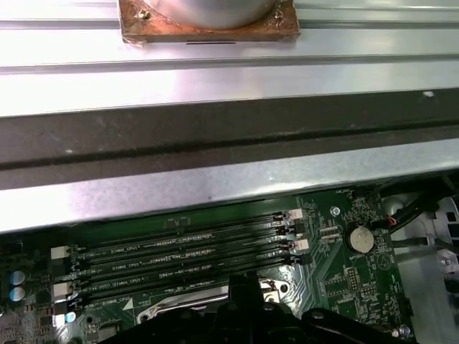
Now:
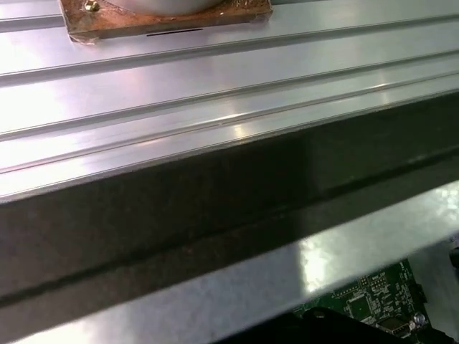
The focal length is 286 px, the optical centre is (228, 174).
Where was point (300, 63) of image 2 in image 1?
[320, 82]
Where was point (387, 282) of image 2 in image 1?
[377, 290]
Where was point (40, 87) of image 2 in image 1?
[92, 77]
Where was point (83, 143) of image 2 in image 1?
hidden
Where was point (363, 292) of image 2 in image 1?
[353, 296]
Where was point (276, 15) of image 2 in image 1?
[303, 37]
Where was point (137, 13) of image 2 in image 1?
[181, 23]
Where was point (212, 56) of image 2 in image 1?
[241, 68]
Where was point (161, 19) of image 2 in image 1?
[200, 31]
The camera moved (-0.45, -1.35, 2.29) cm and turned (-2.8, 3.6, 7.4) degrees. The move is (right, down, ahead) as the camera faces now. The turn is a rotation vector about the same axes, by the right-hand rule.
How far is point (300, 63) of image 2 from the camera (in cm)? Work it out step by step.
Same point in image 1: (320, 82)
Lens distortion: small
Corrected for the turn = (320, 82) rotated by (2.8, -3.6, -7.4) degrees = (289, 58)
Parallax in x = 289 − 300 = -11 px
Pixels from centre = 289 − 228 = 61 px
Depth = (focal length × move right − pixels from centre × move ahead) / parallax = (286 × (-0.45) − 61 × 2.29) / (-11) = (-128.7 − 139.69) / (-11) = -268.39 / (-11) = 24.4 cm
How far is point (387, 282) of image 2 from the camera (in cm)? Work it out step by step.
Same point in image 1: (377, 290)
Lens distortion: small
Corrected for the turn = (377, 290) rotated by (2.8, -3.6, -7.4) degrees = (365, 253)
Parallax in y = 253 − 282 = -29 px
Pixels from centre = 253 − 174 = 79 px
Depth = (focal length × move down − pixels from centre × move ahead) / parallax = (286 × (-1.35) − 79 × 2.29) / (-29) = (-386.1 − 180.91) / (-29) = -567.01 / (-29) = 19.6 cm
